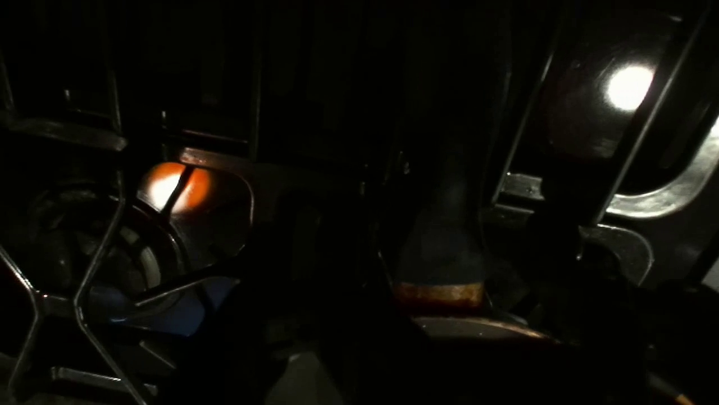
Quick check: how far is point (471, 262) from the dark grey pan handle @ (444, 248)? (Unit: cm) 1.3
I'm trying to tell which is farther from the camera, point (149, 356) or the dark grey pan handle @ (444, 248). point (149, 356)
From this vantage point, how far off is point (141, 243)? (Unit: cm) 26.5
